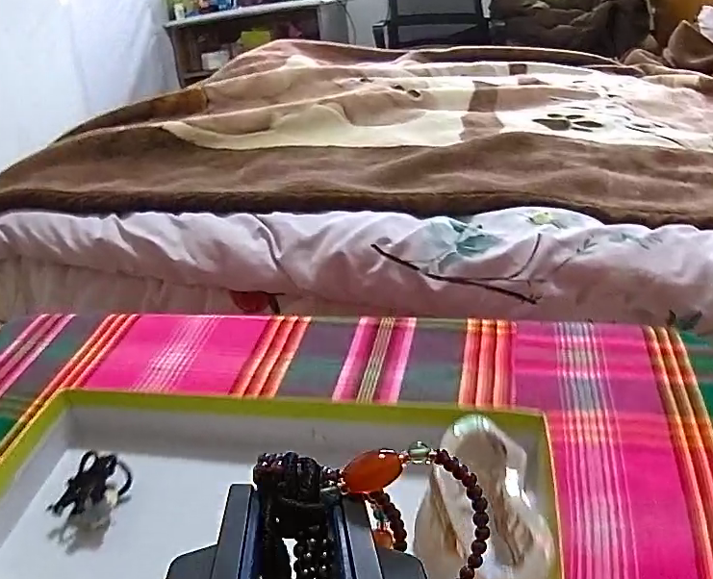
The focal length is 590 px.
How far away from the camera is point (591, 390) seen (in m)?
0.340

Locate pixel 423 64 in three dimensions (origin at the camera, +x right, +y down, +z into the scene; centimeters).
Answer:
(20.7, -65.9, 164.7)

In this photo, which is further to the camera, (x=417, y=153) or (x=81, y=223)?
(x=417, y=153)

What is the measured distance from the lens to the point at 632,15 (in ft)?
7.044

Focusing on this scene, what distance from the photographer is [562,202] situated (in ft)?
2.336

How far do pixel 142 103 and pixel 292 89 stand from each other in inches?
12.83

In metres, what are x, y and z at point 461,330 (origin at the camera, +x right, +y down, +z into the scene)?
(0.073, 0.027, 0.406)

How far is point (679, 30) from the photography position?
1.640m

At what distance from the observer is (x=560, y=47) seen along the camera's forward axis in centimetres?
210.6

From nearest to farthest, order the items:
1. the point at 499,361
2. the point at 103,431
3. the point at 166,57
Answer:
1. the point at 103,431
2. the point at 499,361
3. the point at 166,57

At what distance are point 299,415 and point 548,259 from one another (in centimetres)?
40.9

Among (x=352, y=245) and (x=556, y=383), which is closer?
(x=556, y=383)

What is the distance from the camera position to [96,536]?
262mm

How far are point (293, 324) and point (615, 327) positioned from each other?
0.233 meters

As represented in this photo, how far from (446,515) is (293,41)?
1.958 meters

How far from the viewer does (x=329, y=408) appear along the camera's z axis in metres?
0.300

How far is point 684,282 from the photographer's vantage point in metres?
0.586

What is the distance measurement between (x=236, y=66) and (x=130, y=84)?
699mm

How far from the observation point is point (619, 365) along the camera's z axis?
0.359 meters

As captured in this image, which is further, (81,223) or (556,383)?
(81,223)

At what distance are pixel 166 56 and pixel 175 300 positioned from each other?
2121mm

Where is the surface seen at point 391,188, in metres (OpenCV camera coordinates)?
(0.047, -0.136, 0.785)

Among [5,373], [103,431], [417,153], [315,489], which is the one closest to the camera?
[315,489]
